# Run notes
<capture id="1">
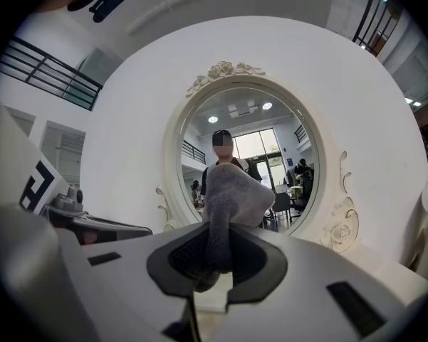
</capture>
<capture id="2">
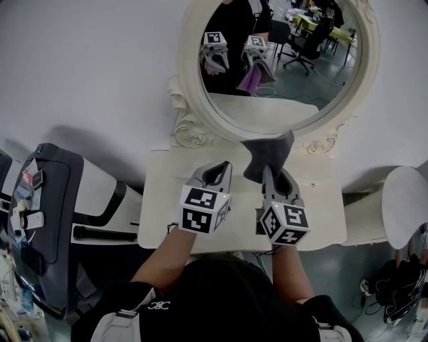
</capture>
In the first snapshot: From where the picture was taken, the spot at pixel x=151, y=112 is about 45.0 centimetres away.
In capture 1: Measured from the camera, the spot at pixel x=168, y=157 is 34.7 centimetres away.
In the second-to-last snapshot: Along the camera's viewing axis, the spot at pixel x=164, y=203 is 33.8 centimetres out.
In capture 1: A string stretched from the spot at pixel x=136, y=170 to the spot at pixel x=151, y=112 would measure 28.7 centimetres.
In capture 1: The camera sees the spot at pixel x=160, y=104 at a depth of 43.1 centimetres.
